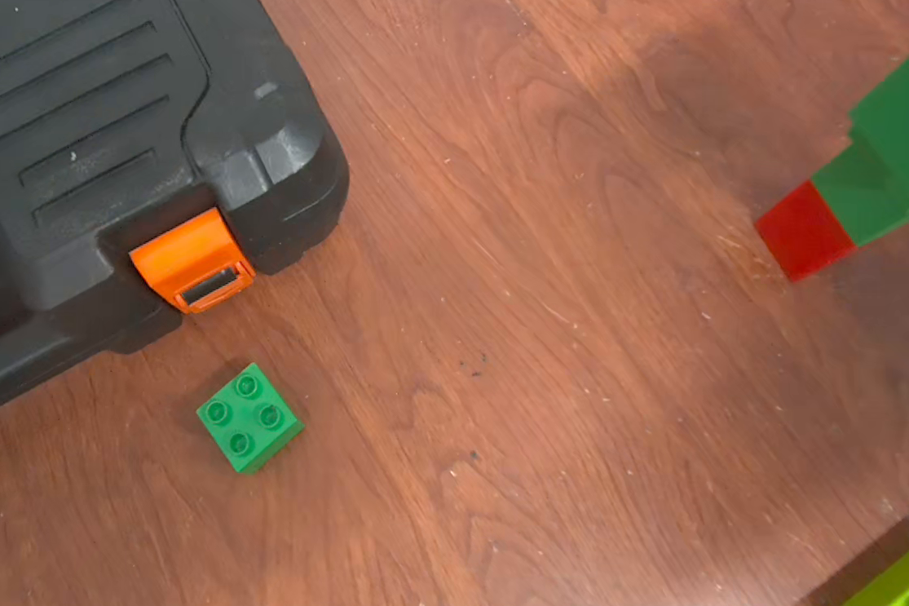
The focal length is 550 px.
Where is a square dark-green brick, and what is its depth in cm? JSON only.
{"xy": [250, 418], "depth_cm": 23.7}
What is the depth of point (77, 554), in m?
0.244
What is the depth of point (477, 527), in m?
0.236
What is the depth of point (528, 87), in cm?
29.1
